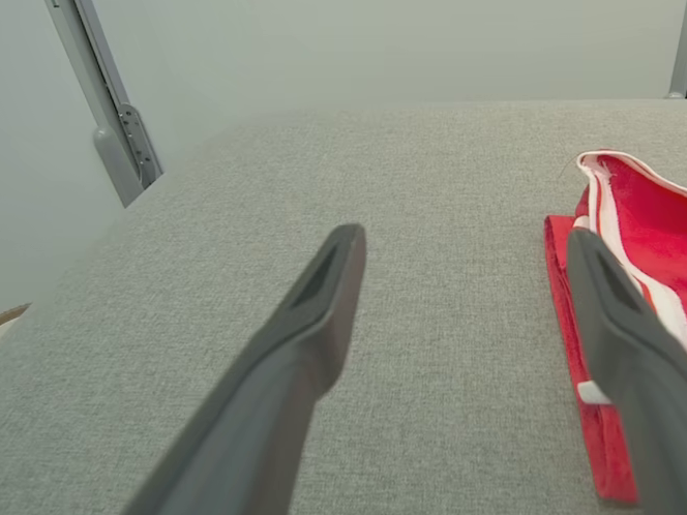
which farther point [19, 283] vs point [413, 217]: point [19, 283]
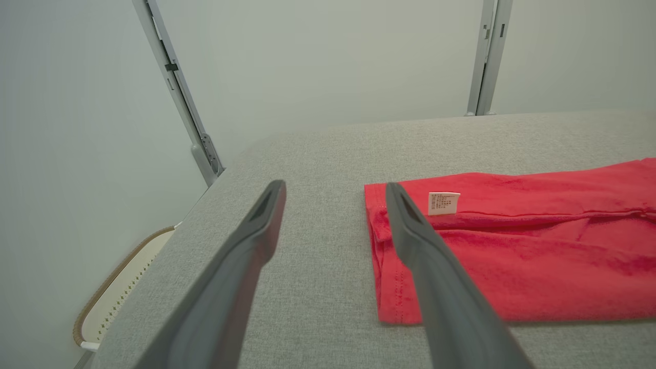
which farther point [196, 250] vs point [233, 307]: point [196, 250]
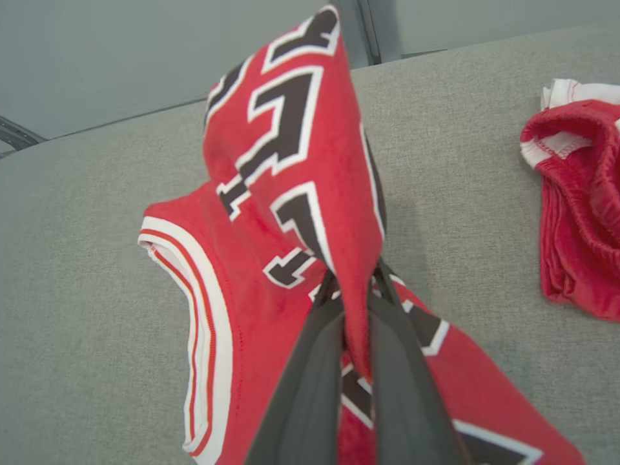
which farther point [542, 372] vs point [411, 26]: point [411, 26]
